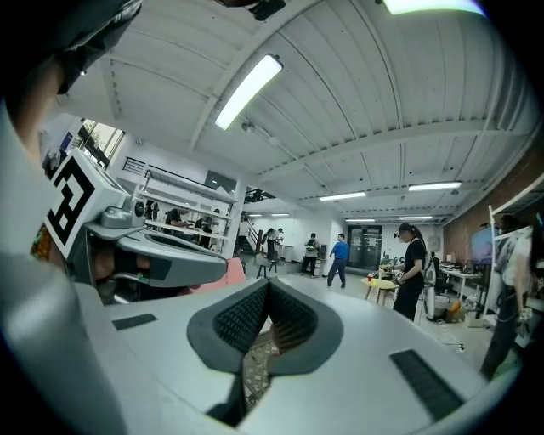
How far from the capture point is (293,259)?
5.549 m

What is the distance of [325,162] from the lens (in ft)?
8.383

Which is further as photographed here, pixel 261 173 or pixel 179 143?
pixel 261 173

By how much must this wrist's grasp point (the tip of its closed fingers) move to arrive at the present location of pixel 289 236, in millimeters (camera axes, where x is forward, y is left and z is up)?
(5706, -842, -851)

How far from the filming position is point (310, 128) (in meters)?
1.808

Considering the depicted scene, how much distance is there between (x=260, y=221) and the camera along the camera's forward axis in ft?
23.468

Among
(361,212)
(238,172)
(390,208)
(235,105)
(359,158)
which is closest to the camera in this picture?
(235,105)

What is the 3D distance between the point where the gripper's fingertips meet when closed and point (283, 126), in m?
2.359

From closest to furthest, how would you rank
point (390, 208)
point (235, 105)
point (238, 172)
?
1. point (235, 105)
2. point (238, 172)
3. point (390, 208)

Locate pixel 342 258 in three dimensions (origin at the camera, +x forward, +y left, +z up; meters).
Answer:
(3.458, -2.116, -1.249)

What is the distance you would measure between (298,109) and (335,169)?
1.700 metres

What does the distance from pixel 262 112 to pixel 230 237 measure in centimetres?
263.1

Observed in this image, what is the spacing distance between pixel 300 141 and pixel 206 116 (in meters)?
1.637

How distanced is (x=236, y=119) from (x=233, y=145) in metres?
0.755

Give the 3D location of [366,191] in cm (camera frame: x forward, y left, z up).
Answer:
(322.4, -279.6, 74.3)

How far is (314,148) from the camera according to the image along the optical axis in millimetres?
2219

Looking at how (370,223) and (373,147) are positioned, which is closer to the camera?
(373,147)

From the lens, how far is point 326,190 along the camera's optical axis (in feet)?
12.661

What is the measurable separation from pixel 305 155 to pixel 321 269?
4.262 m

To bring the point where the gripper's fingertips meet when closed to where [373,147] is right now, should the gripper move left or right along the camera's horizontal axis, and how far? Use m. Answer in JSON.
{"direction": "right", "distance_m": 1.594}

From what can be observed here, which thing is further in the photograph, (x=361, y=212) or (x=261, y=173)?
(x=361, y=212)

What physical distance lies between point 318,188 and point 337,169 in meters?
1.136

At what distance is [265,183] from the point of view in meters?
3.980

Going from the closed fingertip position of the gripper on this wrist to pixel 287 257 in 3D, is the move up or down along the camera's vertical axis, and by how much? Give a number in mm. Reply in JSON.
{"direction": "down", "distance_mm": 1807}

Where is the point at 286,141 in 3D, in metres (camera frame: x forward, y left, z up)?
(2.208, -0.295, 1.422)

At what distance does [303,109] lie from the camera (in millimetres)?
1489

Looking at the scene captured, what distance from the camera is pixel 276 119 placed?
175.1 cm
